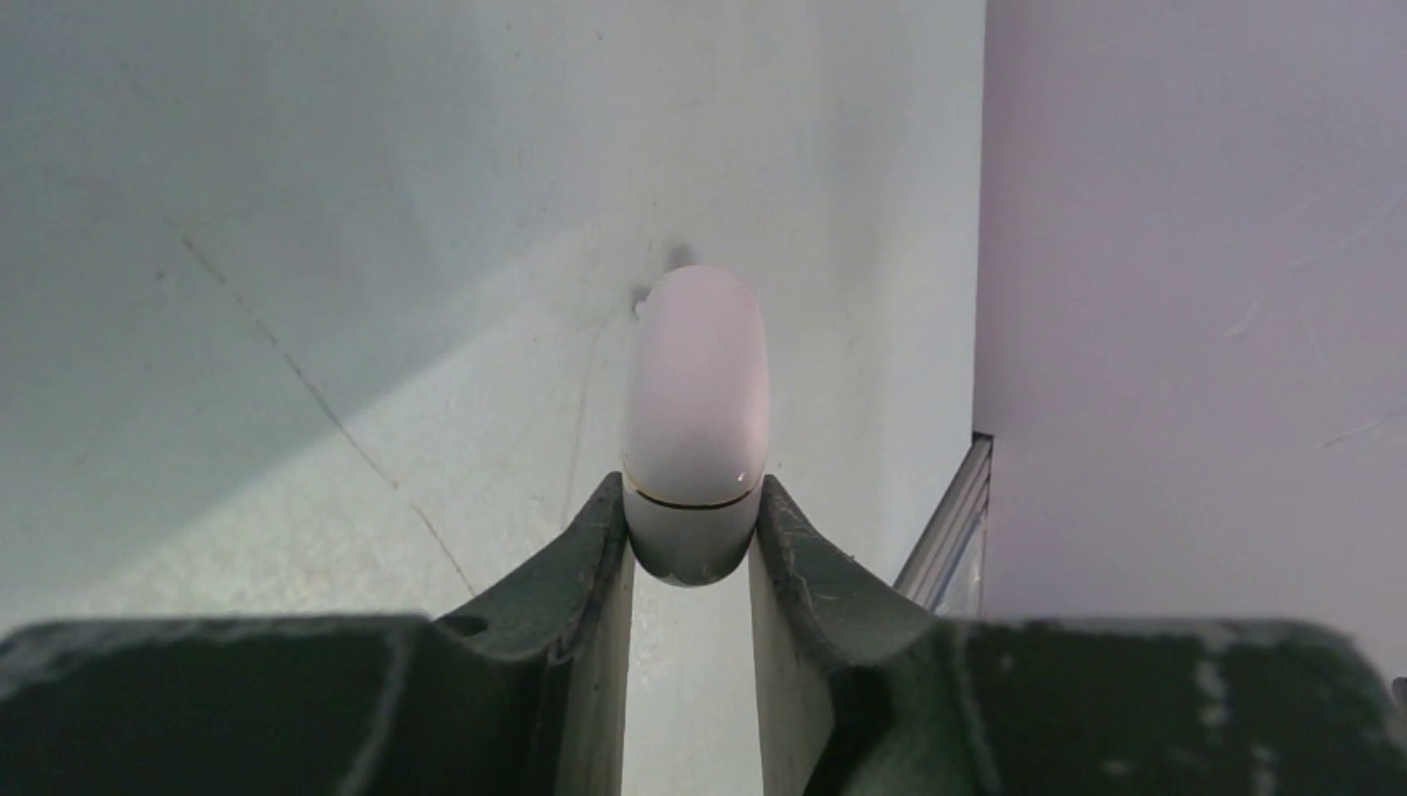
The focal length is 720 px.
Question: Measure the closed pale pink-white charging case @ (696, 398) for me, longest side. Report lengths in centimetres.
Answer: Around 5.3cm

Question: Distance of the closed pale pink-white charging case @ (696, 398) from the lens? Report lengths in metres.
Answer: Around 0.106m

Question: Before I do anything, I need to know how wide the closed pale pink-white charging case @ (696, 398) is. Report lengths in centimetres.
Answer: Around 2.2cm

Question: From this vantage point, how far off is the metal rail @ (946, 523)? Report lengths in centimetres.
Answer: Around 57.9cm

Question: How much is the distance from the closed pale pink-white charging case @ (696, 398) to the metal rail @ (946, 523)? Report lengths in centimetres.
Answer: Around 52.2cm

